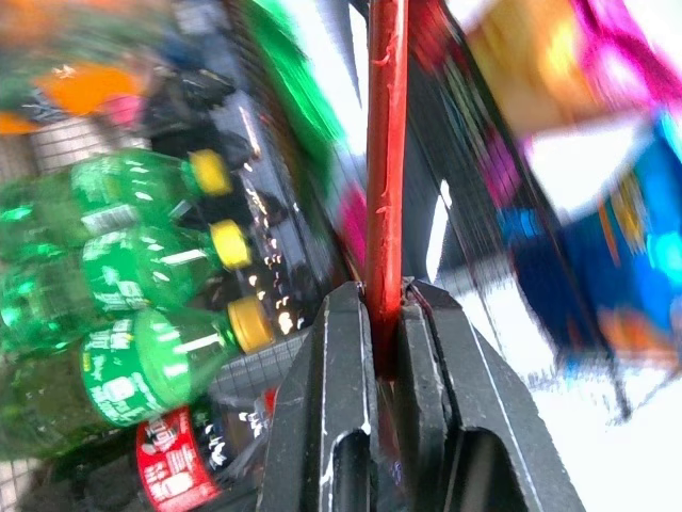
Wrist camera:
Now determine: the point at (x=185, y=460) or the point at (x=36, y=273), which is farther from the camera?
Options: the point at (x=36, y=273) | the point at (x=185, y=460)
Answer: the point at (x=36, y=273)
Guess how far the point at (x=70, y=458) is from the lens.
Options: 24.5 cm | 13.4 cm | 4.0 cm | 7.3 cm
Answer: 24.5 cm
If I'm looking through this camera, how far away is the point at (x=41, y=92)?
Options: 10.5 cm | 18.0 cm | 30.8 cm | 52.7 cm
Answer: 30.8 cm
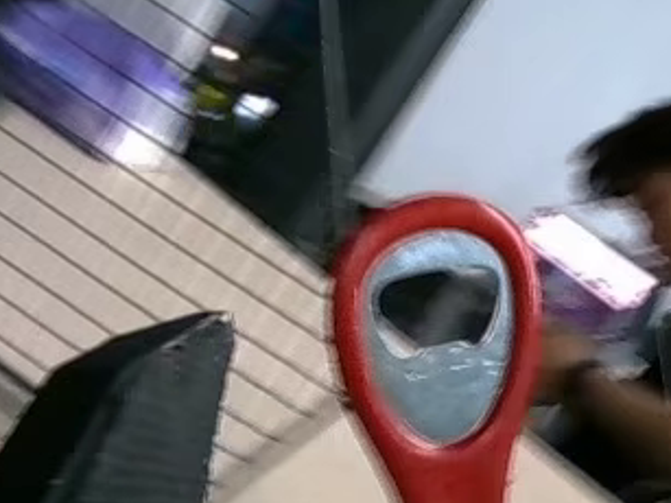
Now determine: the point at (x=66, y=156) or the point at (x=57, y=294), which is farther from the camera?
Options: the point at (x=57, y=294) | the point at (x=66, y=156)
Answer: the point at (x=66, y=156)
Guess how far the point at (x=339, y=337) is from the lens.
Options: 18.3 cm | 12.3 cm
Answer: 12.3 cm
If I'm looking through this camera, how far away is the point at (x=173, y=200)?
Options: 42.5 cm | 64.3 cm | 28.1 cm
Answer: 64.3 cm
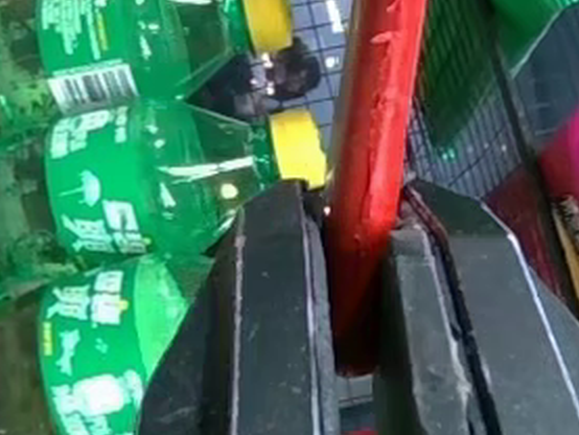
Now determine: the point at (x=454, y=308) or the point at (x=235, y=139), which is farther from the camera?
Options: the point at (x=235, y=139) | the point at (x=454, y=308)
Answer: the point at (x=235, y=139)
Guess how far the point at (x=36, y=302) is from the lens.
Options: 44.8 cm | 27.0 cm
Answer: 27.0 cm
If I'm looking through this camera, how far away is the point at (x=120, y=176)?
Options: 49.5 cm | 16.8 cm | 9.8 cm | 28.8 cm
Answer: 28.8 cm
